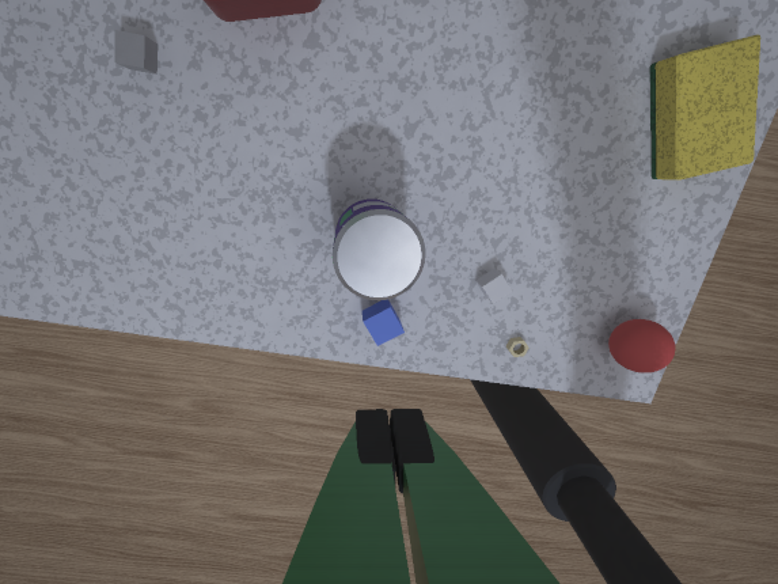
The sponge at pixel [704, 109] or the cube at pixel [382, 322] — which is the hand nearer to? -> The cube.
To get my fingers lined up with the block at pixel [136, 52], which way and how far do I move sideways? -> Left by 7.8 in.
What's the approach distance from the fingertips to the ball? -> 10.6 in.
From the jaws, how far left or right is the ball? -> Right by 11.1 in.
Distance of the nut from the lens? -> 17.8 in.
